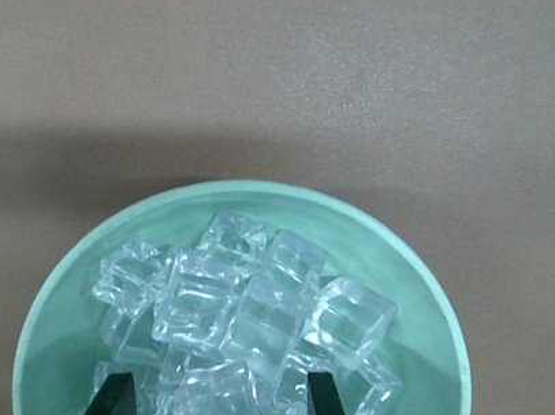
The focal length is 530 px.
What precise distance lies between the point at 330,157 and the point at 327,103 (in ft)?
0.07

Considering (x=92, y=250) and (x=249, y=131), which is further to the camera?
(x=249, y=131)

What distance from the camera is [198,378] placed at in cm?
17.6

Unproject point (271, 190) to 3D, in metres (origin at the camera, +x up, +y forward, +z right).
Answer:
(0.005, 0.141, -0.002)

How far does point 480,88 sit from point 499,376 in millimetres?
111

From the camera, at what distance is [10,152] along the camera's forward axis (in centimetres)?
19.1

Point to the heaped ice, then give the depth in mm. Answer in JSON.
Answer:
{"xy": [245, 326], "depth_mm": 176}

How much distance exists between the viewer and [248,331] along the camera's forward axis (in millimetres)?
176

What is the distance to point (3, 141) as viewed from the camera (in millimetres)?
190

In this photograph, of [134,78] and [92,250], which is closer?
[92,250]

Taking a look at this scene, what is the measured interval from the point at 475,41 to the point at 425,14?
2.0 centimetres

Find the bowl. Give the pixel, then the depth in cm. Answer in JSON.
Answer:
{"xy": [60, 313], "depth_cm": 16.2}

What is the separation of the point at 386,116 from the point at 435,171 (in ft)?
0.09

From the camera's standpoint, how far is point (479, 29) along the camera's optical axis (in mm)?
190

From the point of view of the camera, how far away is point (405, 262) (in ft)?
0.51

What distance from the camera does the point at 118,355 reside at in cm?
17.6

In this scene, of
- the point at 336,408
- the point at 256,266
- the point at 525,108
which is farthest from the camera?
the point at 525,108

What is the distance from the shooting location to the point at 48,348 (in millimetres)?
163

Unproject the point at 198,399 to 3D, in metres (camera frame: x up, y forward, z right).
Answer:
(-0.065, 0.177, -0.027)
